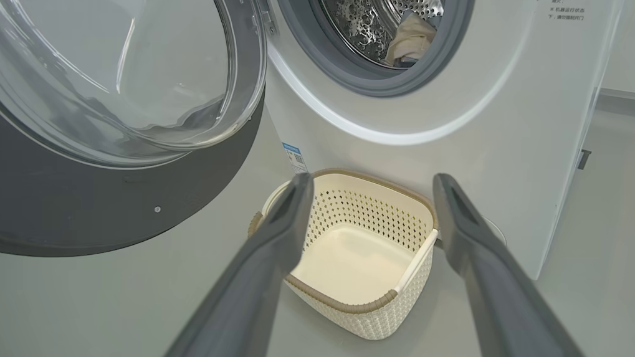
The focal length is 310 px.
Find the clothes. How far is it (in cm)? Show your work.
Location: (410, 38)
Edge pixels: (401, 63), (422, 19)
Span in pixels = √((422 − 401)² + (63 − 19)²) = 49 px
True span ≈ 8.1 cm
Depth = focal length × true span ÷ span in pixels = 310 × 8.1 ÷ 49 = 51.2 cm
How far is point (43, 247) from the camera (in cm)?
25.9
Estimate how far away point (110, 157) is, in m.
0.303
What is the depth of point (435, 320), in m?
0.496
